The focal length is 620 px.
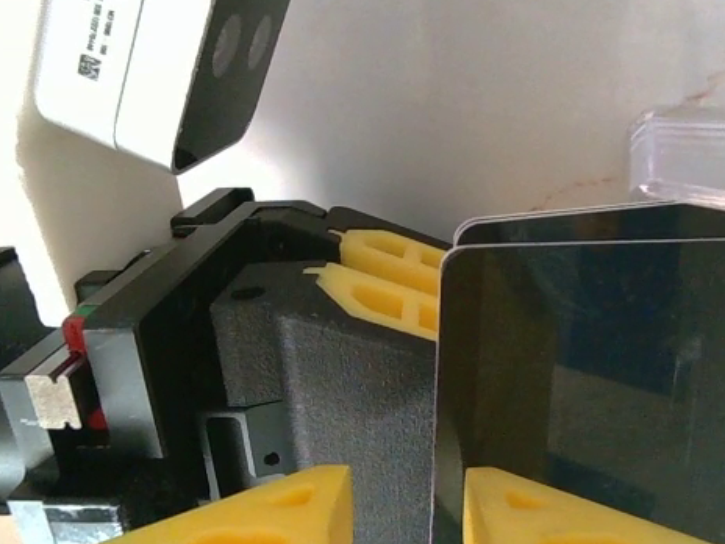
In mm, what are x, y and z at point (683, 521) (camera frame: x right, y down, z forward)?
(48, 37, 88)

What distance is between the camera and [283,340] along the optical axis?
102 mm

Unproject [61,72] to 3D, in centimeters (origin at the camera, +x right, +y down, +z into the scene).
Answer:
(-4.4, -2.9, 9.2)

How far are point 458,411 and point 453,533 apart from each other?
22 millimetres

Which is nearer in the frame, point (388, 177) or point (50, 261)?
point (50, 261)

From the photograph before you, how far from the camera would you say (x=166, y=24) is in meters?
0.087

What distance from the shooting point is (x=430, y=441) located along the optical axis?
10.3cm

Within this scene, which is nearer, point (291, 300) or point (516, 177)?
point (291, 300)

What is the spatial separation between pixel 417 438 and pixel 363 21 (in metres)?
0.111

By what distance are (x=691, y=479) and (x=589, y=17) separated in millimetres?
89

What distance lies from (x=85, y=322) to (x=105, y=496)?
0.026 metres

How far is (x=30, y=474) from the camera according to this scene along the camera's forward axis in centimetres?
9.7

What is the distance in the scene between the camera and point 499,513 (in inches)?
2.88

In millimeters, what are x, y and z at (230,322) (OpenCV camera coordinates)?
(-22, 9, 105)

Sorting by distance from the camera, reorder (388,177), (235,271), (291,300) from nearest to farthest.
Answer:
(291,300) < (235,271) < (388,177)

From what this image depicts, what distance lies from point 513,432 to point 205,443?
5.7 centimetres

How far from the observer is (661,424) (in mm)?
82

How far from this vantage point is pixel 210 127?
105 millimetres

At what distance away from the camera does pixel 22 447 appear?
96mm

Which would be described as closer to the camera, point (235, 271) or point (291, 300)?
point (291, 300)

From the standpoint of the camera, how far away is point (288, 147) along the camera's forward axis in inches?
7.87

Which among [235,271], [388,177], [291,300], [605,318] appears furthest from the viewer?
[388,177]

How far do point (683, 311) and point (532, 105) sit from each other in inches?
2.86
